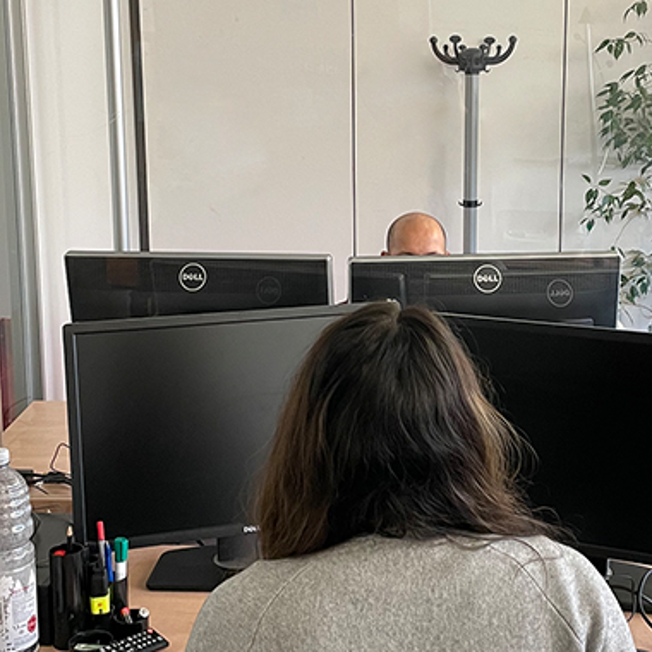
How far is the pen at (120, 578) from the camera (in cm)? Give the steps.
Edge pixels: (119, 536), (120, 610)
Real size across the view ~ 10.3 cm
Apparent size = sqrt((120 - 119)**2 + (610 - 536)**2) = 74 px
Focal length ~ 1020 px
Depth = focal length * real size / apparent size = 1020 * 10.3 / 74 = 142.0 cm
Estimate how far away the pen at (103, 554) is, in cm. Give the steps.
Edge pixels: (98, 520), (109, 581)
Real size across the view ~ 8.4 cm
Apparent size = sqrt((109 - 98)**2 + (581 - 520)**2) = 62 px
Depth = focal length * real size / apparent size = 1020 * 8.4 / 62 = 138.2 cm
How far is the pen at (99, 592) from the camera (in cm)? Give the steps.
Edge pixels: (97, 561), (97, 617)
Real size across the view ~ 7.8 cm
Apparent size = 617 - 561 = 56 px
Depth = focal length * real size / apparent size = 1020 * 7.8 / 56 = 142.1 cm
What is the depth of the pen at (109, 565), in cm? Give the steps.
Edge pixels: (108, 542), (111, 582)
Real size across the view ~ 5.5 cm
Apparent size = sqrt((111 - 108)**2 + (582 - 542)**2) = 40 px
Depth = focal length * real size / apparent size = 1020 * 5.5 / 40 = 140.2 cm
